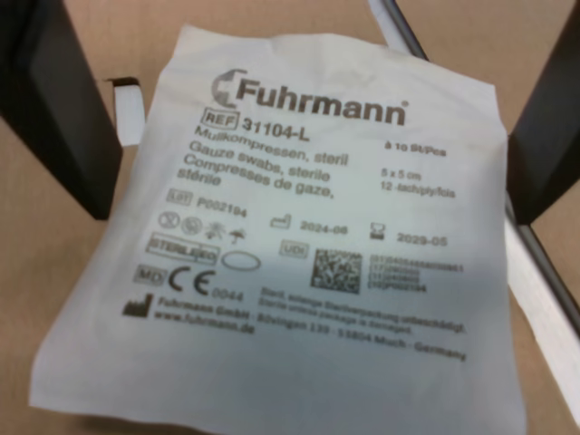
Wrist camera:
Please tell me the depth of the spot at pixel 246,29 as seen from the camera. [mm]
182 mm

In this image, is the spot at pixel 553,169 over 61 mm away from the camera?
yes

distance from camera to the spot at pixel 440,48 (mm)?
178 mm

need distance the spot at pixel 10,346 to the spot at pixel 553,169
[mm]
110 mm

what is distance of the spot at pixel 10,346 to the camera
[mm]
115 mm

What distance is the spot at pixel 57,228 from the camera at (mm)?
132 mm

